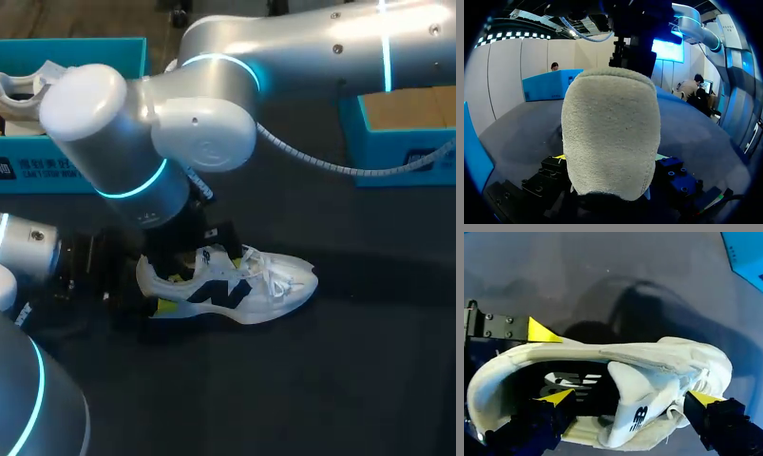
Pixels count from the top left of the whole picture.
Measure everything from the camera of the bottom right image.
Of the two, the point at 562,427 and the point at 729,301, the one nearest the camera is the point at 562,427.
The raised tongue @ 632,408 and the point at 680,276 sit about 225 millimetres from each other.
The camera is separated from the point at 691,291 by 217 millimetres.
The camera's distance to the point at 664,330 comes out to 204 millimetres.
